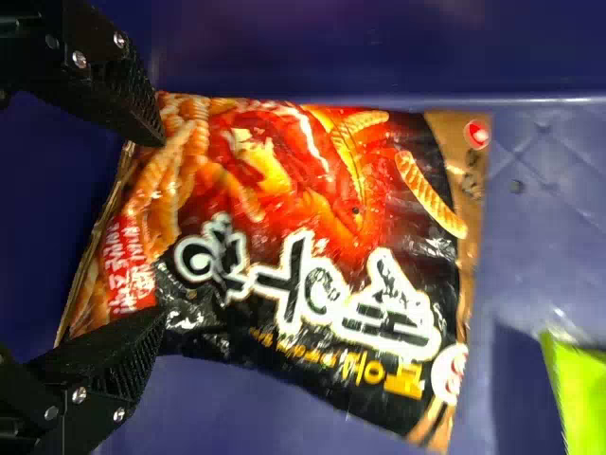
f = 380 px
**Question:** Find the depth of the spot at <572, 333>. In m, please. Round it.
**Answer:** around 0.19 meters

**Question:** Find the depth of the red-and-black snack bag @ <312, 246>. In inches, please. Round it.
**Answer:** around 7 inches

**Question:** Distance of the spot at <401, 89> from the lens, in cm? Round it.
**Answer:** around 22 centimeters

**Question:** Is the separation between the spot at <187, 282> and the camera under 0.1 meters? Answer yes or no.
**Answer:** no

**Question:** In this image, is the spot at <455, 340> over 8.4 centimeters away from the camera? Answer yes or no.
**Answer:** yes

